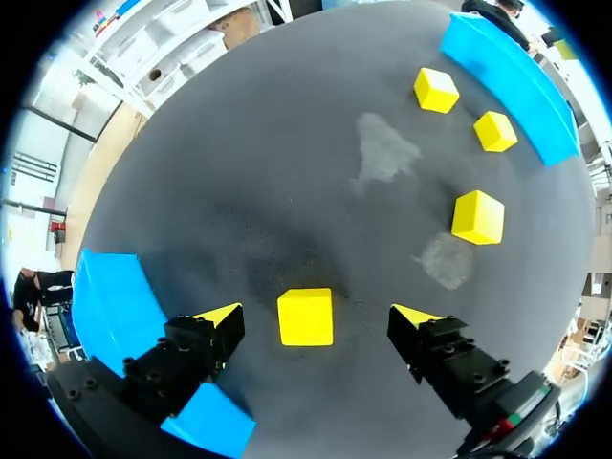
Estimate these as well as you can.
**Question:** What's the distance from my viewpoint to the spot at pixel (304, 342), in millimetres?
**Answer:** 103 millimetres

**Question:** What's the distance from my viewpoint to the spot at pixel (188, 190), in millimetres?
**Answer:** 150 millimetres

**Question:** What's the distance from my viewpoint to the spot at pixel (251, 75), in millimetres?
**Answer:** 158 millimetres

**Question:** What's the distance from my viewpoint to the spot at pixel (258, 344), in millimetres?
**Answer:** 134 millimetres

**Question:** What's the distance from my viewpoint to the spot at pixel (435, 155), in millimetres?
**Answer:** 135 millimetres

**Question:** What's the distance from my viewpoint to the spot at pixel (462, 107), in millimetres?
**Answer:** 136 millimetres

